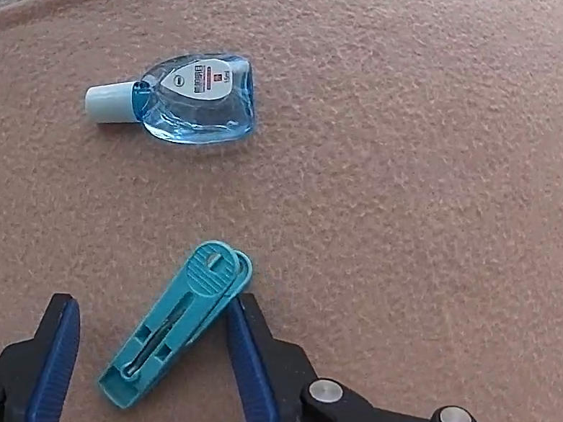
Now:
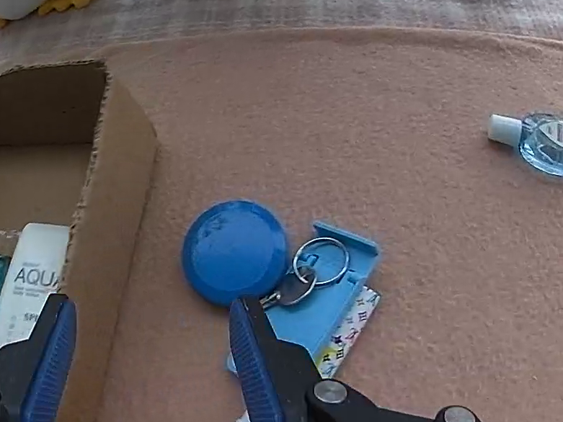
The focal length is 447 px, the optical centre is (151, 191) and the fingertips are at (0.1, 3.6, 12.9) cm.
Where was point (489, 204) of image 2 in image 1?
[103, 222]
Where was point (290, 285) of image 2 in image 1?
out of view
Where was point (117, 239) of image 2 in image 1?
out of view
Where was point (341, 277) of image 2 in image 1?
out of view
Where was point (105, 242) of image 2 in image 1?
out of view
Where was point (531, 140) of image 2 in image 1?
[159, 104]
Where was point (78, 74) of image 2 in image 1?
out of view
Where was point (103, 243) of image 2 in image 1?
out of view
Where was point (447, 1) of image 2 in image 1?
out of view
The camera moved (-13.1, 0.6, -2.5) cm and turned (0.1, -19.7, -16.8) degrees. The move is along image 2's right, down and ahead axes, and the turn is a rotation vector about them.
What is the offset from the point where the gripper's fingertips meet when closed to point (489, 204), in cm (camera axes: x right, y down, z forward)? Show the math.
In image 1: (103, 222)
Lens distortion: too large to triangulate
Depth by eye ~ 16.8 cm
Right of the camera ~ 16.1 cm
Down from the camera ~ 0.7 cm
Offset = (right, down, depth) - fingertips = (16.1, 0.7, 16.8) - (0.1, 3.6, 12.9) = (16.0, -2.9, 3.9) cm
Between the fingers? no
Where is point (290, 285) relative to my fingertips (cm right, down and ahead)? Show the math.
In image 1: out of view, so can't triangulate
Depth by eye ~ 18.5 cm
Right of the camera ~ 6.1 cm
Down from the camera ~ 4.1 cm
Offset = (right, down, depth) - fingertips = (6.1, 4.1, 18.5) - (0.1, 3.6, 12.9) = (6.0, 0.5, 5.6) cm
Between the fingers? no
